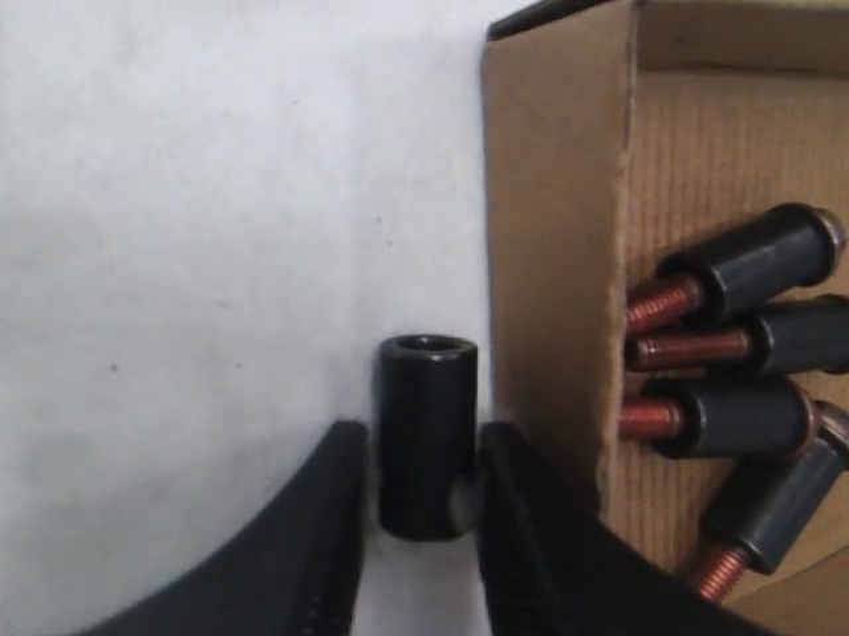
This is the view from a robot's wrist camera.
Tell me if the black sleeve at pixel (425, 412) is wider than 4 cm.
No.
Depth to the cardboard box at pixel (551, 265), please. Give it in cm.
~10.5 cm.
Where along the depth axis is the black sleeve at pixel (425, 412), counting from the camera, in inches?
~4.1 in.
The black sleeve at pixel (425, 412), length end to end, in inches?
~1.4 in.
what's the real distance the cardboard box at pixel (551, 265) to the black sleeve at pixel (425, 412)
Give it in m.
~0.031 m.
